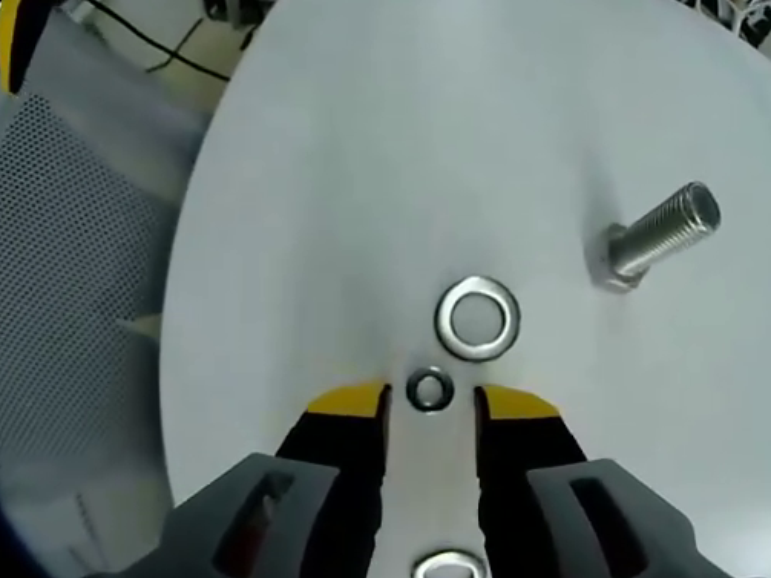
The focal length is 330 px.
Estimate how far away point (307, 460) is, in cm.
6.1
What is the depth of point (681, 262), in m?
0.132
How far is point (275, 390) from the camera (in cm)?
11.9
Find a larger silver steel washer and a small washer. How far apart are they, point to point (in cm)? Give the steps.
Larger silver steel washer: at (472, 285), depth ≈ 13.1 cm
Small washer: at (428, 373), depth ≈ 12.1 cm
Gap in the image plane ≈ 3.8 cm
Depth gap = 13.1 - 12.1 = 1.0 cm
Distance = √(gap in the image plane² + depth gap²) = √(3.8² + 1.0²) = 3.9 cm
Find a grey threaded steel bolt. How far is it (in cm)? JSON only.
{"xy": [684, 220], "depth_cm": 7.7}
